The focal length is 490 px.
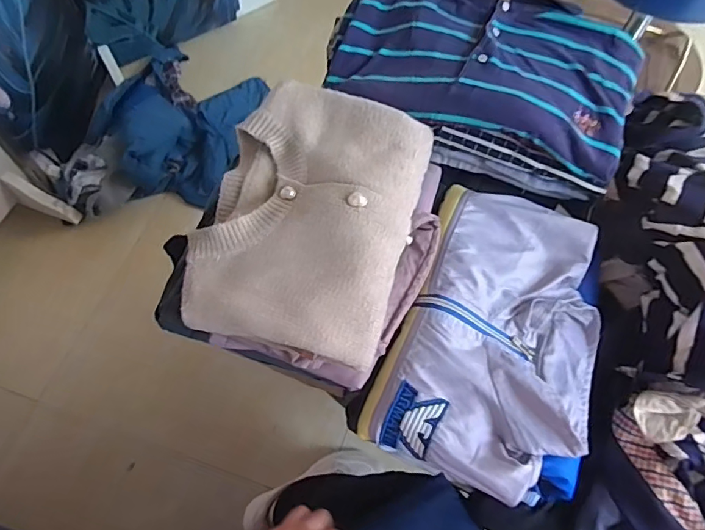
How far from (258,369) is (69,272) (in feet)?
1.590

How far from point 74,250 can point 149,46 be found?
1.967 ft

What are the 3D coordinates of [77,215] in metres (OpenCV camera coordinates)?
(-0.611, -0.110, 1.085)

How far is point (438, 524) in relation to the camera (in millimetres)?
473

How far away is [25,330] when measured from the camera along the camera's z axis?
104.5 centimetres

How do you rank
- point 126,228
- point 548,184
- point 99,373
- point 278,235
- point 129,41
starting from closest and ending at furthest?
point 278,235, point 548,184, point 99,373, point 126,228, point 129,41

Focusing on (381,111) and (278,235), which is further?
(381,111)

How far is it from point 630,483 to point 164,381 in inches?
34.84

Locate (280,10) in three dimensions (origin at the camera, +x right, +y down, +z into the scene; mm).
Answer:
(-271, -962, 1846)

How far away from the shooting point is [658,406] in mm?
504

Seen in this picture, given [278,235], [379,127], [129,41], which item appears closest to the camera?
[278,235]

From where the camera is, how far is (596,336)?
1.745 feet

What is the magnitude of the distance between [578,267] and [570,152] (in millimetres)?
125

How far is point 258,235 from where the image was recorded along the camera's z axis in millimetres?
446

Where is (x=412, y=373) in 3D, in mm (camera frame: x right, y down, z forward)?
(57, 104, 466)

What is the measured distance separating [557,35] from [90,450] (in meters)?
1.073

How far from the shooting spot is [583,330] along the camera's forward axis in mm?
535

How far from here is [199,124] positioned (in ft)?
3.998

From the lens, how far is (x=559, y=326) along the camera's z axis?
526 millimetres

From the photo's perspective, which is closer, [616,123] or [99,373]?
[616,123]

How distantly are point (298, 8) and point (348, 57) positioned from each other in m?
1.518

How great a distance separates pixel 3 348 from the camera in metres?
1.020

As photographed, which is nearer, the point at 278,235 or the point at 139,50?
the point at 278,235
